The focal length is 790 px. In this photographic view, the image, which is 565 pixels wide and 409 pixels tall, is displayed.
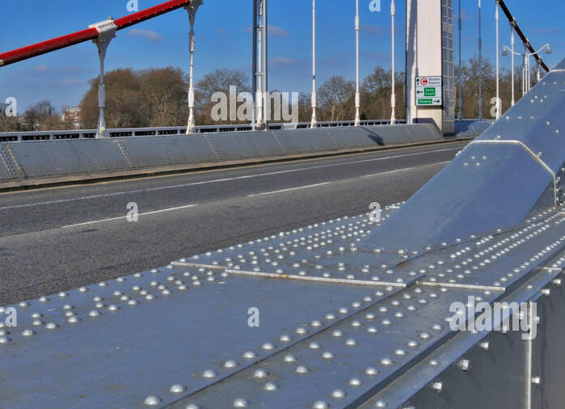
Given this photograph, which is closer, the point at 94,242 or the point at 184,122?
the point at 94,242

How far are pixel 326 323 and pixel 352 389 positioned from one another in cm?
57

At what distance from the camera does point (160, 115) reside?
176 feet

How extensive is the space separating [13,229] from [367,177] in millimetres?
9134

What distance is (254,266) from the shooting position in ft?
10.7

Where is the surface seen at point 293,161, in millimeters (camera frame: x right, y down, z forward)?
(307, -1287, 23511)

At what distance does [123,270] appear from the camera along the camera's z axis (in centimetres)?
688

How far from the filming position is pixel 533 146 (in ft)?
16.7

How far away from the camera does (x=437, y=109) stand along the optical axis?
43121mm

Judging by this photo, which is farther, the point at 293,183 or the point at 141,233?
the point at 293,183

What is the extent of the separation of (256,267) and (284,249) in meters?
0.45

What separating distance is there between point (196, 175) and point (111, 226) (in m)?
8.61

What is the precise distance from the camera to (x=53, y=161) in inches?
669

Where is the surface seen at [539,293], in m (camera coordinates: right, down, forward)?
(0.88, 0.30, 2.78)

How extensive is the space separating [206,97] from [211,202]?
5382cm

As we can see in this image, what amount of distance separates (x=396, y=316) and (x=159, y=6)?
23.5 metres

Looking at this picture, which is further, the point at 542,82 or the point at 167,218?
the point at 167,218

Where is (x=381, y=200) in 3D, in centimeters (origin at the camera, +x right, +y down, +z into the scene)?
(154, -6, 1243)

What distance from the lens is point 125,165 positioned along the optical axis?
18971 mm

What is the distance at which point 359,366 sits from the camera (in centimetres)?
202

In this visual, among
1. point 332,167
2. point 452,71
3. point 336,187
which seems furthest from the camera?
point 452,71

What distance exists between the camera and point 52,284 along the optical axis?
627cm

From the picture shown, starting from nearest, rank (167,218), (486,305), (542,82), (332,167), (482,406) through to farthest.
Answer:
(482,406), (486,305), (542,82), (167,218), (332,167)
